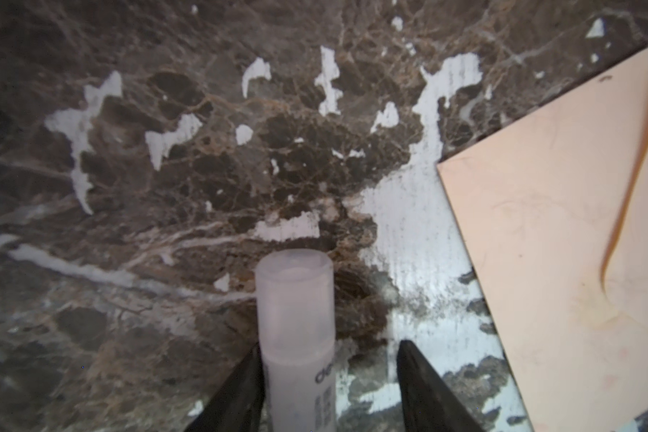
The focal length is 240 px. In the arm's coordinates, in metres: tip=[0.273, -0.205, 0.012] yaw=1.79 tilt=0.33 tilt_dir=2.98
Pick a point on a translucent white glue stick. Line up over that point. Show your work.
Translucent white glue stick: pixel (294, 396)
Spot straight below the gripper: (330, 355)
Offset right in the image ≈ -0.013 m
Offset up in the image ≈ 0.001 m
Image right, in the arm's axes = (cos(yaw), sin(yaw)) = (cos(1.79), sin(1.79)) = (-0.217, 0.976)
Image up, in the arm's axes = (-sin(yaw), cos(yaw)) = (-0.976, -0.217)
Move = offset right · image right + offset up · image up = -0.013 · (-0.217, 0.976) + 0.001 · (-0.976, -0.217) = (0.002, -0.013) m
Goal = tip + move = (0.273, -0.205) + (0.002, -0.013) = (0.275, -0.218) m
Length of the move = √(0.002² + (-0.013)²) = 0.013 m
Lined up already (within 0.02 m)? 0.013 < 0.02, so yes
